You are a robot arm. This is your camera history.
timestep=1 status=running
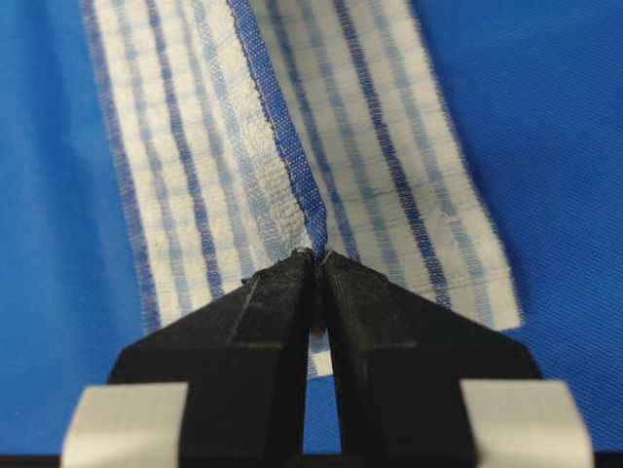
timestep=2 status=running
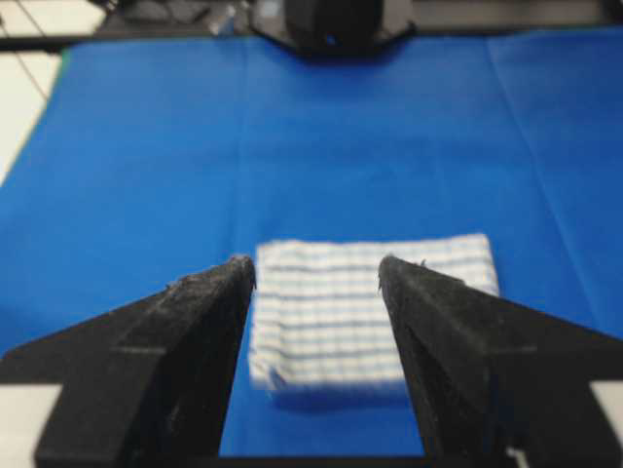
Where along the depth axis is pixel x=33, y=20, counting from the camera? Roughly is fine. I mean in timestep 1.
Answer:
Somewhere near 278 mm.
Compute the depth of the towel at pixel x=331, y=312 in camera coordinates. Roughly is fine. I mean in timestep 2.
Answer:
467 mm.
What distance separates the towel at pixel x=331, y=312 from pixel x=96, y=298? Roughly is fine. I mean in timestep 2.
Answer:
About 183 mm, straight-line.
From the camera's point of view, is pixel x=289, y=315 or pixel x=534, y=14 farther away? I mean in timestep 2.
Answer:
Pixel x=534, y=14 is further.
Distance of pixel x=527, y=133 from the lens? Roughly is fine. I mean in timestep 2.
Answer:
About 633 mm.
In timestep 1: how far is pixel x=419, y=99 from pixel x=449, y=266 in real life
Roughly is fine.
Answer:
approx 66 mm
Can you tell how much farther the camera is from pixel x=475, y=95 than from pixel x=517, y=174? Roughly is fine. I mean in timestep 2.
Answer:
Close to 96 mm.
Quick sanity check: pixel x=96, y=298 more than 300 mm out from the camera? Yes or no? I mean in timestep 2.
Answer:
Yes.
